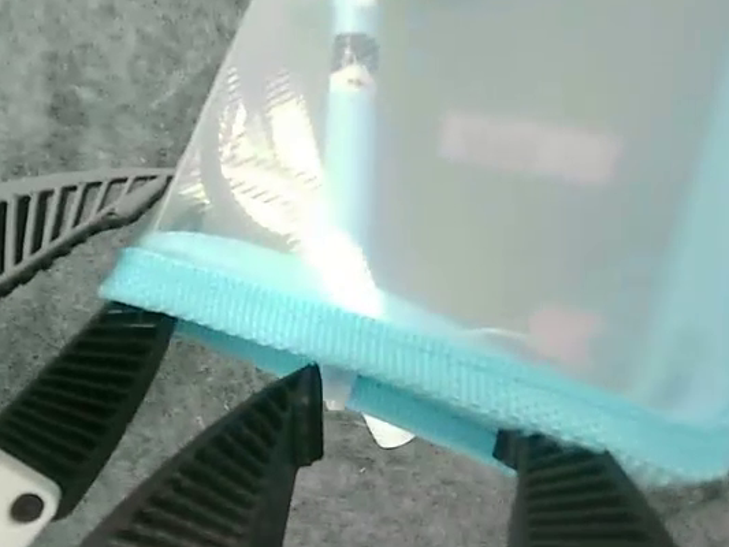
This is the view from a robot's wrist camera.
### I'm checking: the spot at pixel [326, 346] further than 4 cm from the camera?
Yes

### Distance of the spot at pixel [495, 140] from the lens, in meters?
0.177

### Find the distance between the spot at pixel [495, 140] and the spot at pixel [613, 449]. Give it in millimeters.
105

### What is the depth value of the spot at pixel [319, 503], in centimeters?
26.1

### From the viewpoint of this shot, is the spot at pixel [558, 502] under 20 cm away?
Yes

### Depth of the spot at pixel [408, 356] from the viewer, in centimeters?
10.2

